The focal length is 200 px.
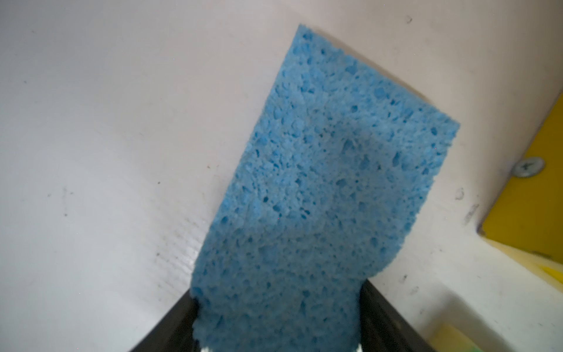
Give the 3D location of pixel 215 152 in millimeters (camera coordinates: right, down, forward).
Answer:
(-31, -8, 95)

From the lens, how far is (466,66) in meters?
0.09

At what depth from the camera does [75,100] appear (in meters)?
0.09

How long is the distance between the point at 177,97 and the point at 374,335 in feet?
0.41

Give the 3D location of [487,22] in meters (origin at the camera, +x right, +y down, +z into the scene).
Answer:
(0.099, -0.066, 0.094)

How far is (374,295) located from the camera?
79 millimetres

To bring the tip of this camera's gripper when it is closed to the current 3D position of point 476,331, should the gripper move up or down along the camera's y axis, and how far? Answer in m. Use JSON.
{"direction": "down", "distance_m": 0.024}

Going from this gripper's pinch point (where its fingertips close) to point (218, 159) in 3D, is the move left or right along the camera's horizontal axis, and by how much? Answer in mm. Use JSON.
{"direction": "left", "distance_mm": 29}

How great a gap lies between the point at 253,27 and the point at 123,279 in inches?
5.05

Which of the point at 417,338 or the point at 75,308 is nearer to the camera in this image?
the point at 417,338

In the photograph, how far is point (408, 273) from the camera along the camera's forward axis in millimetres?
99

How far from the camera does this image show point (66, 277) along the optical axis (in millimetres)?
95

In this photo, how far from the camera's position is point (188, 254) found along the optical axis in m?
0.10

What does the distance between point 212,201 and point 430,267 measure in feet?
0.36

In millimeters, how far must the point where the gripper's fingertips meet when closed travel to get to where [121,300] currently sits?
77

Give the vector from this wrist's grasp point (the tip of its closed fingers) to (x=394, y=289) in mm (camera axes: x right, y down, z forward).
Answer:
(58, 4, 5)

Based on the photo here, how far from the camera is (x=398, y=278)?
0.10 metres

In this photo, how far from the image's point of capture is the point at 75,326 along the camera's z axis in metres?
0.10

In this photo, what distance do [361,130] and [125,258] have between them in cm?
12.3

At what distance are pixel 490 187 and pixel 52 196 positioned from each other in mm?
209

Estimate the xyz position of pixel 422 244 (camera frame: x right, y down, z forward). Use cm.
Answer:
(7.0, 3.4, 9.8)

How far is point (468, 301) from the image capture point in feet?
0.33

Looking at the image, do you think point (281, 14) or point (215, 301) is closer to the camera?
point (215, 301)

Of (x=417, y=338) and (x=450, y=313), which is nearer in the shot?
(x=417, y=338)

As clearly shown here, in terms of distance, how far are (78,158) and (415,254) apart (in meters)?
0.17
